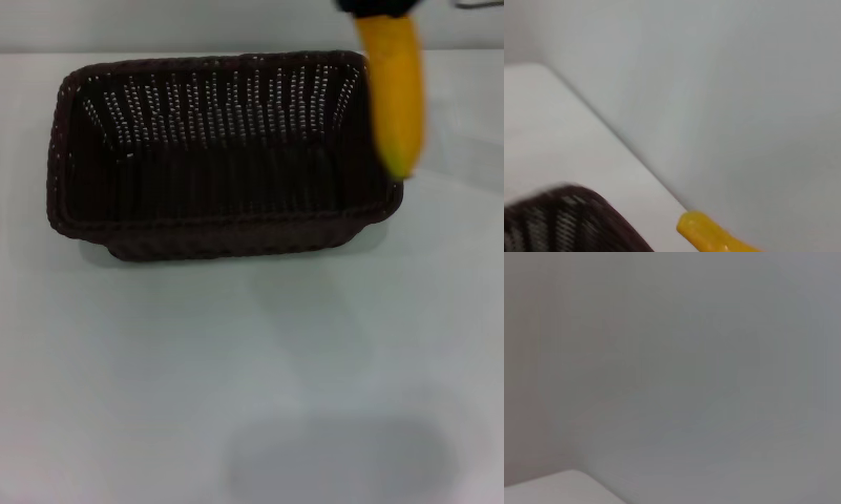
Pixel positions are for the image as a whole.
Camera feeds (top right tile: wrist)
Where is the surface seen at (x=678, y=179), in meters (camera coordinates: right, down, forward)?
(0.008, 0.074, 0.601)

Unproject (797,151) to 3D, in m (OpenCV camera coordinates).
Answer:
(0.128, 0.026, 0.441)

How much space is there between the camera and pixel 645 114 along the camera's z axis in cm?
61.5

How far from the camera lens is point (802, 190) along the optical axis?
452mm

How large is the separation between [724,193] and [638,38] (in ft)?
0.760

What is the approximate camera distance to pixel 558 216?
411 millimetres

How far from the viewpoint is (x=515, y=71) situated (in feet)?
2.517

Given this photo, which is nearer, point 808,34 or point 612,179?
point 808,34

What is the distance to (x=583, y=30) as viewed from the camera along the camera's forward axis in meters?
0.668

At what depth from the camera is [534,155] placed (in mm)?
604

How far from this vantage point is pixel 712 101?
1.676ft

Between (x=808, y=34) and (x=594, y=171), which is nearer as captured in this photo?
(x=808, y=34)

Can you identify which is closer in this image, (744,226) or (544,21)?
(744,226)

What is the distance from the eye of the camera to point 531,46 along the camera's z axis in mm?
803

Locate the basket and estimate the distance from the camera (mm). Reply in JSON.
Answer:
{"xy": [552, 244], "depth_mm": 435}

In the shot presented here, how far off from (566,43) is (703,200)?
34.6cm

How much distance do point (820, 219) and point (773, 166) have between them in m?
0.072

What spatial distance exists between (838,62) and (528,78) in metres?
0.549
